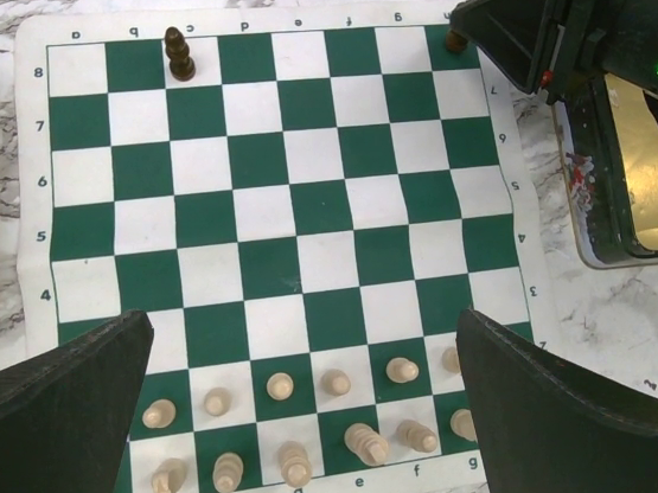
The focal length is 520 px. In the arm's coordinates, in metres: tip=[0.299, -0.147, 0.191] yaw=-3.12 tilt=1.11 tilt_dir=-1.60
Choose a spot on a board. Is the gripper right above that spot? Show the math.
Board: pixel (282, 202)
Spot straight below the gripper: (282, 352)
Offset right in the picture ~ -0.001 m
Offset up in the picture ~ 0.096 m
Picture right, in the arm's axes = (cos(yaw), sin(yaw)) = (cos(-3.12), sin(-3.12)) = (-1.000, -0.022)
Picture up, in the arm's axes = (-sin(yaw), cos(yaw)) = (0.022, -1.000)
Move = offset right * picture right + offset up * picture up = -0.001 * (-1.000, -0.022) + 0.096 * (0.022, -1.000) = (0.003, -0.096) m
Goal = tip + move = (0.299, -0.147) + (0.003, -0.096) = (0.302, -0.243) m
Distance to move = sqrt(0.003**2 + (-0.096)**2) = 0.096 m
Lined up (within 0.02 m)? 0.096 >= 0.02, so no
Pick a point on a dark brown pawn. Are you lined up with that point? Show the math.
Dark brown pawn: pixel (177, 49)
Spot straight below the gripper: (282, 352)
Offset right in the picture ~ -0.069 m
Offset up in the picture ~ 0.182 m
Picture right, in the arm's axes = (cos(yaw), sin(yaw)) = (cos(-3.12), sin(-3.12)) = (-1.000, -0.022)
Picture up, in the arm's axes = (-sin(yaw), cos(yaw)) = (0.022, -1.000)
Move = offset right * picture right + offset up * picture up = -0.069 * (-1.000, -0.022) + 0.182 * (0.022, -1.000) = (0.073, -0.180) m
Goal = tip + move = (0.299, -0.147) + (0.073, -0.180) = (0.372, -0.327) m
Distance to move = sqrt(0.073**2 + (-0.180)**2) = 0.194 m
Lined up (within 0.02 m)? 0.194 >= 0.02, so no
